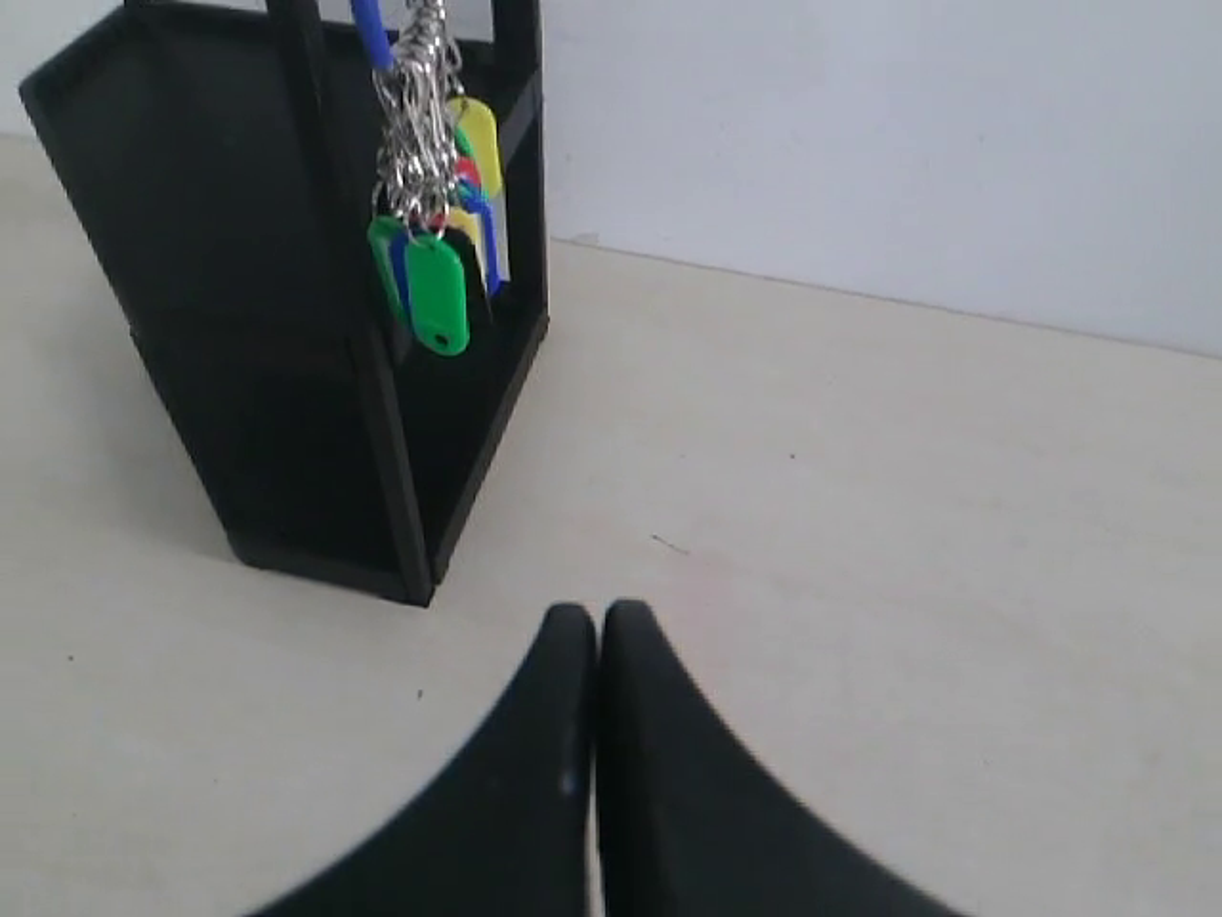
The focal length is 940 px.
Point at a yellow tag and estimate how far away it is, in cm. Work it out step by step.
Location: (478, 119)
Edges: (465, 98), (502, 184)
Apparent size = √((502 - 465)² + (184 - 98)²) = 94 px
Physical size ≈ 3.6 cm
Depth = focal length × physical size / apparent size = 940 × 3.6 / 94 = 36.0 cm
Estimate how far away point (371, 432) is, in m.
0.388
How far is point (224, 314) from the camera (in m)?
0.364
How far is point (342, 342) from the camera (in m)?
0.353
